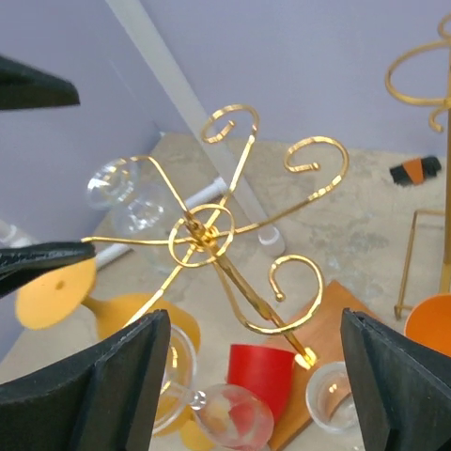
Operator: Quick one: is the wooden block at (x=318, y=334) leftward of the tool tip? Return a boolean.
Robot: False
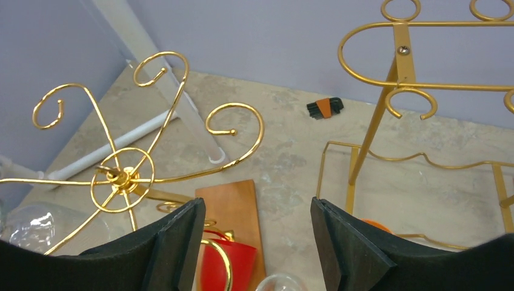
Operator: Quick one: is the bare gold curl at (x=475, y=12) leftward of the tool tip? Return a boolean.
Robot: False
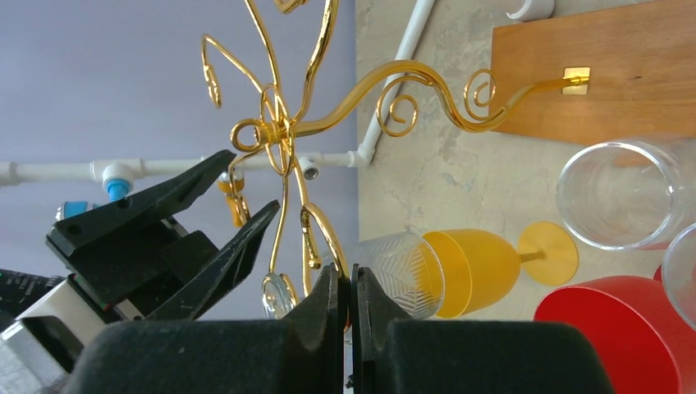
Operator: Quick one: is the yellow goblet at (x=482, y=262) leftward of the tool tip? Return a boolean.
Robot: False
